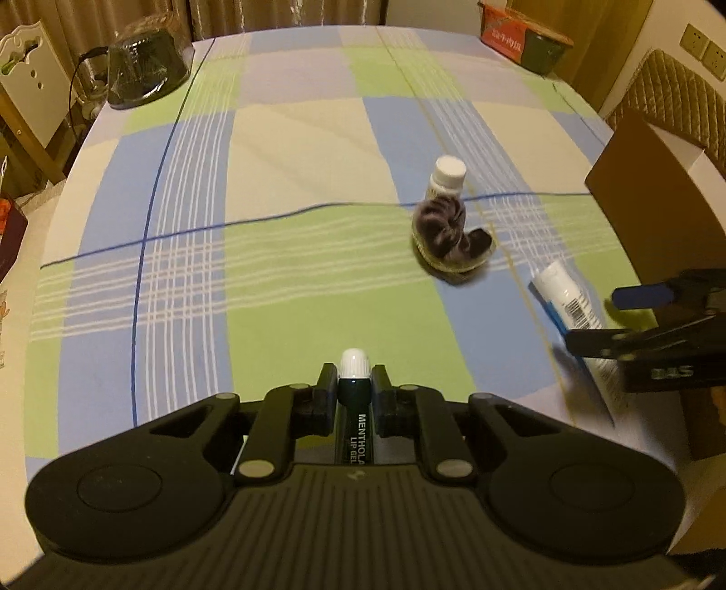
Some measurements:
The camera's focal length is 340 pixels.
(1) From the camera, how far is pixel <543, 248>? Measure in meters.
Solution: 0.266 m.
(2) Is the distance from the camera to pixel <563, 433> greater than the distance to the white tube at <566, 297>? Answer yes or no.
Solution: No.
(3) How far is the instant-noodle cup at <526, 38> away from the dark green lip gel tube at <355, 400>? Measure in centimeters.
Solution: 62.6 cm.
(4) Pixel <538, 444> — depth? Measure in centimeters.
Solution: 6.2 cm.
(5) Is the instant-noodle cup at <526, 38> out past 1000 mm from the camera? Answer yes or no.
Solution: No.
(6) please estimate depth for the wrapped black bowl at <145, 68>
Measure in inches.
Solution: 11.8 in.
